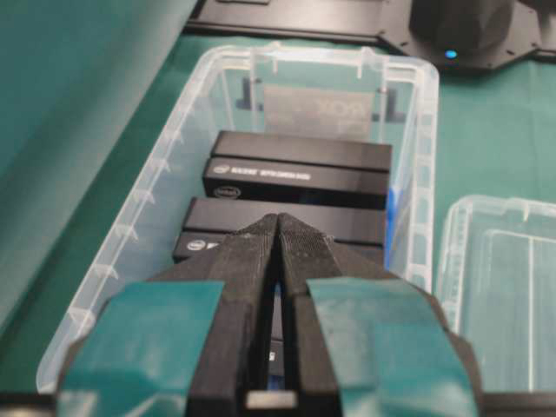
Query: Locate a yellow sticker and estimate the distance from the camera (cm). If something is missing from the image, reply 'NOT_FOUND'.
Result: NOT_FOUND
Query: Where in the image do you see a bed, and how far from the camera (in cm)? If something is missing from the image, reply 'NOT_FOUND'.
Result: NOT_FOUND
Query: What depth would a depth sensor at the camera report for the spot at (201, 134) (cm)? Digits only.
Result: 43.8
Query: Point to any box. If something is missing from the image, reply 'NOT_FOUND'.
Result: (157, 182)
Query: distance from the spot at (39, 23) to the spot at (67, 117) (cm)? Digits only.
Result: 9.1
